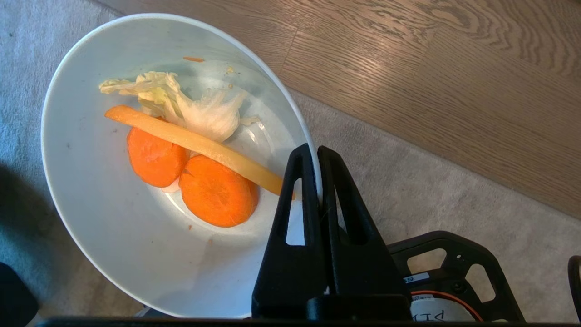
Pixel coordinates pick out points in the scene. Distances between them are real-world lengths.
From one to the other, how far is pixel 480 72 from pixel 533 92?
0.430 feet

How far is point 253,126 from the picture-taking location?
149 millimetres

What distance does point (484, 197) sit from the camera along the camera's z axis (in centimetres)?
75.2

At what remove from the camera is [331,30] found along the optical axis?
0.73 m

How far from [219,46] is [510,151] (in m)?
0.83

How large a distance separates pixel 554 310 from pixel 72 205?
1078 millimetres

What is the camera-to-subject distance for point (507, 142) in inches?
28.54

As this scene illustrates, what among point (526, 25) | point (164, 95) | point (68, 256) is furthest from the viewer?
point (68, 256)

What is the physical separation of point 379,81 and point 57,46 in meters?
0.93

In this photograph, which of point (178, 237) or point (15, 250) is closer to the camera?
point (178, 237)

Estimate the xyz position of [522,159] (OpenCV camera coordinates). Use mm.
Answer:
(572, -15, 727)

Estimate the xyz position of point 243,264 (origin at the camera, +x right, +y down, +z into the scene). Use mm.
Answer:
(-26, 53, 156)

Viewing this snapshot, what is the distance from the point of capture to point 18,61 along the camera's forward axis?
0.88 m

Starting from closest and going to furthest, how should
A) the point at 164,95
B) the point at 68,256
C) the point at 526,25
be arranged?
the point at 164,95 < the point at 526,25 < the point at 68,256

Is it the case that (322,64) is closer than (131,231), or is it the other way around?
(131,231)

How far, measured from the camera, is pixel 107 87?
0.425ft

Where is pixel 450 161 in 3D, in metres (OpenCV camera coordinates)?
(0.405, -0.009, 0.753)

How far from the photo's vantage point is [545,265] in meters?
0.76

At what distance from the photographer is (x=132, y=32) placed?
114mm

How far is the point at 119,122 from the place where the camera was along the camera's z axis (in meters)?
0.14

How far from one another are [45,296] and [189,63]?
4.337 feet

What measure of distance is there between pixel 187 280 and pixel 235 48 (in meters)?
0.12

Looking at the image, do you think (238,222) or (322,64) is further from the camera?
(322,64)
